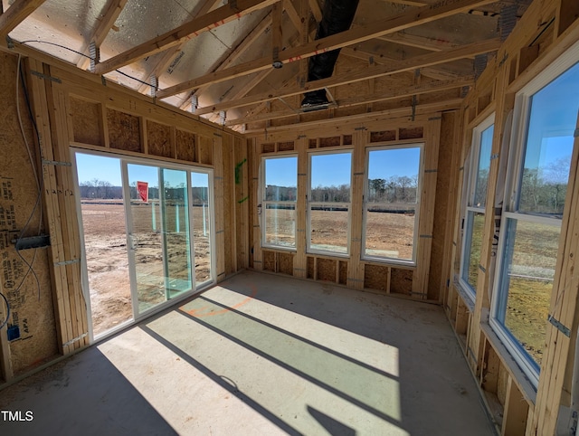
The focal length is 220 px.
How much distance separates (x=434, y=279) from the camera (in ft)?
11.8

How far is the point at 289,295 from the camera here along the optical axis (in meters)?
3.82

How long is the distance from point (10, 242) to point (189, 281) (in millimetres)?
2152

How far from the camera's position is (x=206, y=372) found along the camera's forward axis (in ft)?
6.98

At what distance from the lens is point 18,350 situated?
2.08 meters

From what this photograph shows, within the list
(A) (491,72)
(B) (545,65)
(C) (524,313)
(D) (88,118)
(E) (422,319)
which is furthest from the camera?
(E) (422,319)

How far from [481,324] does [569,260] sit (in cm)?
117

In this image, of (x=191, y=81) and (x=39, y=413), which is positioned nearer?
(x=39, y=413)

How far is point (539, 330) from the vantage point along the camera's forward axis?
151 cm

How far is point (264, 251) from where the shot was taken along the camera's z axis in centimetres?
500

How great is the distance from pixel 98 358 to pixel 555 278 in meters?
3.79

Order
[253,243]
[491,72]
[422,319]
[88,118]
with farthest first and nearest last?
[253,243]
[422,319]
[88,118]
[491,72]

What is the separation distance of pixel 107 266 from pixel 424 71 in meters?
6.83

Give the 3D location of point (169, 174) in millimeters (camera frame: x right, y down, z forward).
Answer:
(-1859, -681, 3408)

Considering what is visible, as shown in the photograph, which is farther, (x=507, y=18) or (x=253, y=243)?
(x=253, y=243)

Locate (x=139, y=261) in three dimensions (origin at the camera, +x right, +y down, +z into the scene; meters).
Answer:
(-2.17, 0.63, 3.18)

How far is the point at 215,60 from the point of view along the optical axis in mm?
3172

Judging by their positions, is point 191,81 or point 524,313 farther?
point 191,81

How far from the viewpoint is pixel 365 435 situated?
5.15 ft

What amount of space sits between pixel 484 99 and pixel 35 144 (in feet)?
15.3

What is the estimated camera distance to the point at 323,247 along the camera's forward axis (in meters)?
4.50

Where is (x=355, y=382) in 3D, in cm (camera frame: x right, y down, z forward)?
(61, 152, 203)

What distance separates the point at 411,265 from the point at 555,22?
10.3ft
